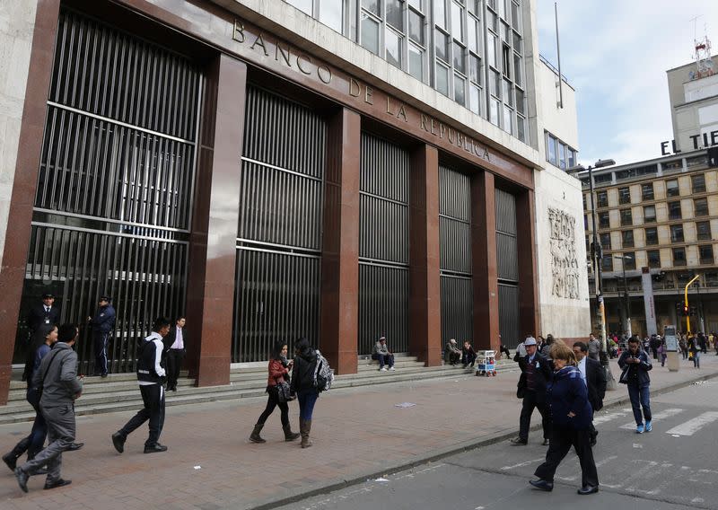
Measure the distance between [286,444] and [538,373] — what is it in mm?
3942

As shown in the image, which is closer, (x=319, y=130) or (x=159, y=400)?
(x=159, y=400)

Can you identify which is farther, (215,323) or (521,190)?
(521,190)

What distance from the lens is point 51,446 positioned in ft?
17.0

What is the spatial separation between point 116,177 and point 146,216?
1.17m

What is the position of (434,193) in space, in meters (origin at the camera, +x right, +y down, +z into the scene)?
(3.17, -2.57, 20.94)

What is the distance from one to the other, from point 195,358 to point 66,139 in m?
5.91

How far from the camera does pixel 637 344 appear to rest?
28.7 feet

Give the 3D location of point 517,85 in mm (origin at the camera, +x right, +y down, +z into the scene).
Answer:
(8985, -9596, 28391)

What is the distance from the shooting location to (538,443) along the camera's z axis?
808 centimetres

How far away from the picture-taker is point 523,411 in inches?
316

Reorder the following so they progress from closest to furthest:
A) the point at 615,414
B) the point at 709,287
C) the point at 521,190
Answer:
the point at 615,414, the point at 521,190, the point at 709,287

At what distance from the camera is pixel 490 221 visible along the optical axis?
24.2 m

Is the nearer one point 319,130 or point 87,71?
point 87,71

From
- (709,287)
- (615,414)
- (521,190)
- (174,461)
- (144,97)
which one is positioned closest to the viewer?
(174,461)

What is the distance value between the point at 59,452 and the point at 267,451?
2.71 m

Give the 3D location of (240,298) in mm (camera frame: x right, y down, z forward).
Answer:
(-3349, 1235, 14203)

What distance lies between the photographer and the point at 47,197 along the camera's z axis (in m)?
11.1

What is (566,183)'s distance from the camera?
31.9 meters

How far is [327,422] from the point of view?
937 cm

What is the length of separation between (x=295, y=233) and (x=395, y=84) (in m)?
7.11

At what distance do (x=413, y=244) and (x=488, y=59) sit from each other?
39.1ft

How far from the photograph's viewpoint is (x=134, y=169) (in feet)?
41.5
